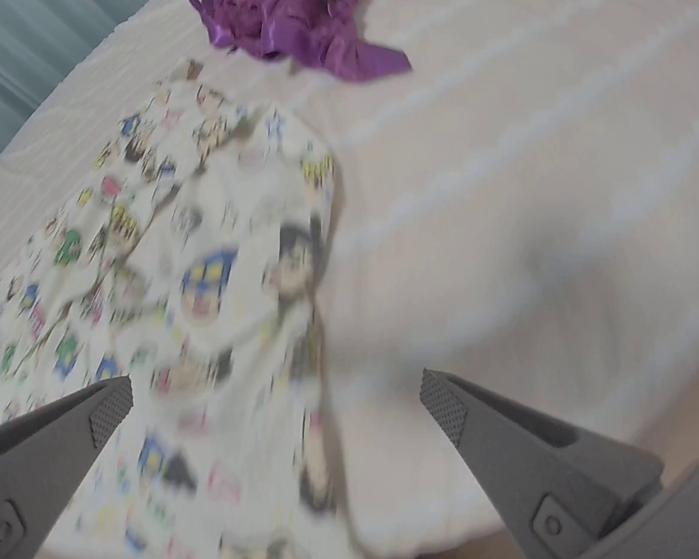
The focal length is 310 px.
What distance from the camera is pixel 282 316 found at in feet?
0.572

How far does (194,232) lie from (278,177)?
8.5 cm

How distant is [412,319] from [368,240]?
0.176 ft

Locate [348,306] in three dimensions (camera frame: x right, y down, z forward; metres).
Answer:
(0.000, 0.015, 0.180)

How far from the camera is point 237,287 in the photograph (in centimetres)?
17.6

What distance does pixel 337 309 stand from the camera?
7.12 inches

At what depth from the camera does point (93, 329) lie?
0.707 ft

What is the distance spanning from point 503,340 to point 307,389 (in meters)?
0.100

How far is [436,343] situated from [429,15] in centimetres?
29.3

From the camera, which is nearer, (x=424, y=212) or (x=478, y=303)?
(x=478, y=303)

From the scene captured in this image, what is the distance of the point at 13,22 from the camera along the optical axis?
48.6 cm

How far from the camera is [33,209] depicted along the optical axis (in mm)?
365

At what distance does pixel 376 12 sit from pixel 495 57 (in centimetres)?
14.8

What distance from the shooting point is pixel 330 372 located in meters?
0.171

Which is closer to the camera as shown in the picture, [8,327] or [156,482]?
[156,482]

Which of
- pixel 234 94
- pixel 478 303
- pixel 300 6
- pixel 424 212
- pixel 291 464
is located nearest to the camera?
pixel 291 464

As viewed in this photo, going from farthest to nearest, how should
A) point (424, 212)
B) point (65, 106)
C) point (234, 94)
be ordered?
1. point (65, 106)
2. point (234, 94)
3. point (424, 212)

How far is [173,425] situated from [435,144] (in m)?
0.249

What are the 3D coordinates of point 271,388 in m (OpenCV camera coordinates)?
(-0.040, 0.060, 0.162)

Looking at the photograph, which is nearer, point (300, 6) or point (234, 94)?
point (300, 6)

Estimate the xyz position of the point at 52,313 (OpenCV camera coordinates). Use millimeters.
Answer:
(-316, 52, 238)

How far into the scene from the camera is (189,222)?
9.05 inches

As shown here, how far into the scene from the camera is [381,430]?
15.7 centimetres
